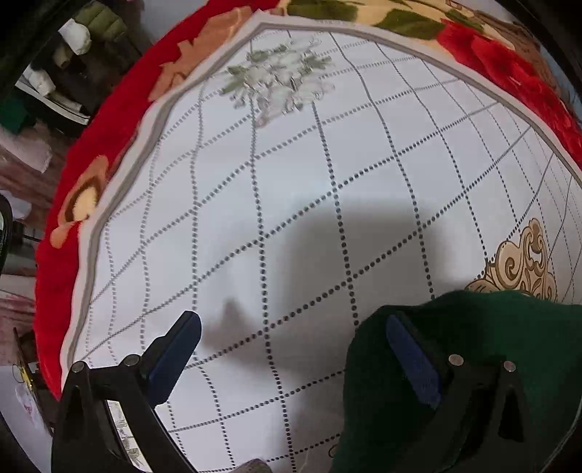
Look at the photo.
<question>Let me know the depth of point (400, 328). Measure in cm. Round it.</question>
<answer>The camera is 9 cm from point (400, 328).</answer>
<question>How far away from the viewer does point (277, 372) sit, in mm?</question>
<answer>Roughly 130 mm.</answer>
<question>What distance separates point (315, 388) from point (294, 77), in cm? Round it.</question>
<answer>About 28 cm apart.</answer>
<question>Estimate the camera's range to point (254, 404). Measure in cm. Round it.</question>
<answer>Approximately 13 cm.</answer>
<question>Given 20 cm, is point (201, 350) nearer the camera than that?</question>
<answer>Yes</answer>
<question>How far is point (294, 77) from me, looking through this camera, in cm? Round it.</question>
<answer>Approximately 18 cm.</answer>
